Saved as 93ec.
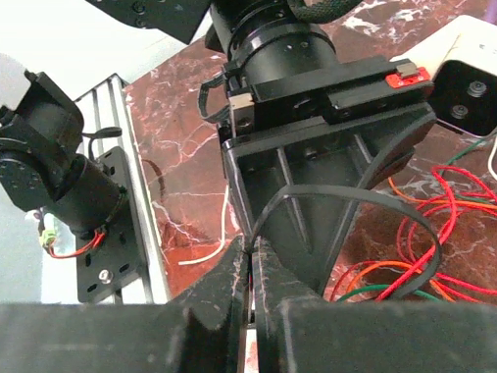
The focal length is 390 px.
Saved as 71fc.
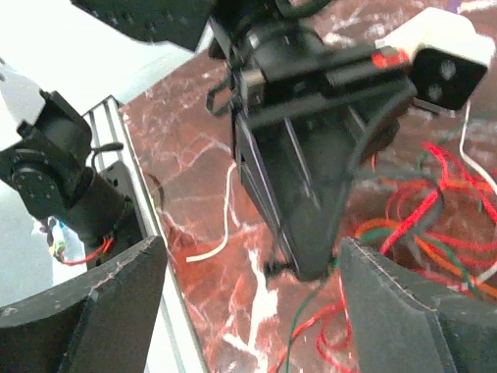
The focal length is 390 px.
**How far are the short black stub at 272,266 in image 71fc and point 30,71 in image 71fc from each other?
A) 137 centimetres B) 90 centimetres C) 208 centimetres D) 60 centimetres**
D

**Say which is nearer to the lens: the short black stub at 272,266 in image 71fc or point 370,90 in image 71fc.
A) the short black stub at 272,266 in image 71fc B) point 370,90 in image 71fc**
A

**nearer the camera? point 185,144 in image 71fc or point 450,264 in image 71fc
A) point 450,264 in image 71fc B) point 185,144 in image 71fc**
A

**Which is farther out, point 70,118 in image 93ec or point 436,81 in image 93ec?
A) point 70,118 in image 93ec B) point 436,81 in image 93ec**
A

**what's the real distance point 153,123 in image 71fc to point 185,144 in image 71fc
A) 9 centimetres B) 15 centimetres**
A

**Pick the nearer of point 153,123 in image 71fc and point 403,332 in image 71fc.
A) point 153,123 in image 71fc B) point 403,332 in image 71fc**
B

